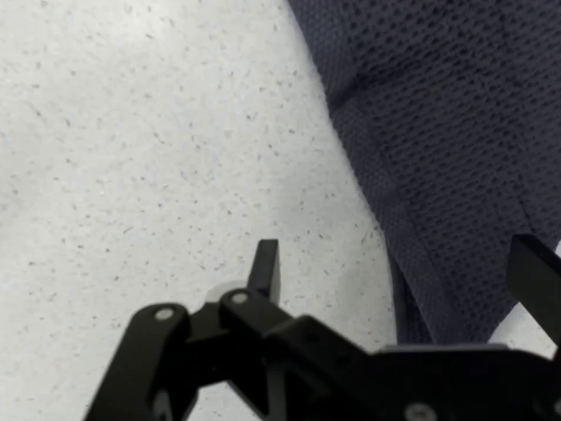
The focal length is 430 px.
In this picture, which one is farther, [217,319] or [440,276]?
[440,276]

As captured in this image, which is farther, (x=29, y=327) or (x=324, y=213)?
(x=29, y=327)

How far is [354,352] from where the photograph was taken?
0.085 meters

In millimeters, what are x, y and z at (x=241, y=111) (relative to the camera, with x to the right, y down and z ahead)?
(-18, -47, 203)

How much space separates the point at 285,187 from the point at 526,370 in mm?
152

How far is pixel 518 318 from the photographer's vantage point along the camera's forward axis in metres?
0.251

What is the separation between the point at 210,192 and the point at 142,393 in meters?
0.144

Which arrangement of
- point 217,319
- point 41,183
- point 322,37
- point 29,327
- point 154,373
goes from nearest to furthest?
point 154,373
point 217,319
point 322,37
point 41,183
point 29,327

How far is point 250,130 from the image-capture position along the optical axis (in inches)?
8.15

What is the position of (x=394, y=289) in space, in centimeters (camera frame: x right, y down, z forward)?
(6.6, 4.6, 24.1)

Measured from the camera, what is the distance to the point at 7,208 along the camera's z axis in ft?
0.736

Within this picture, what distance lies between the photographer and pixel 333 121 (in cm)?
20.4

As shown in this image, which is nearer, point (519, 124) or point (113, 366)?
point (113, 366)

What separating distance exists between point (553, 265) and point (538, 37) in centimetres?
12.0

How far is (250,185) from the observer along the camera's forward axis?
218mm

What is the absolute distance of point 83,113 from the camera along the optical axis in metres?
0.205

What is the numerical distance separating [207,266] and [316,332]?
0.152 m

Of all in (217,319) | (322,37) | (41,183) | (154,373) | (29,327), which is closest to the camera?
(154,373)

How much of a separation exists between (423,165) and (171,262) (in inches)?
5.63

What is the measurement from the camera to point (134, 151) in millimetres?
212

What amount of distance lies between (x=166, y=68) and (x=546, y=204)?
0.672 ft

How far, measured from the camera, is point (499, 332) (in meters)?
0.256

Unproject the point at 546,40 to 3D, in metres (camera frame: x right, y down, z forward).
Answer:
(0.123, -0.078, 0.187)
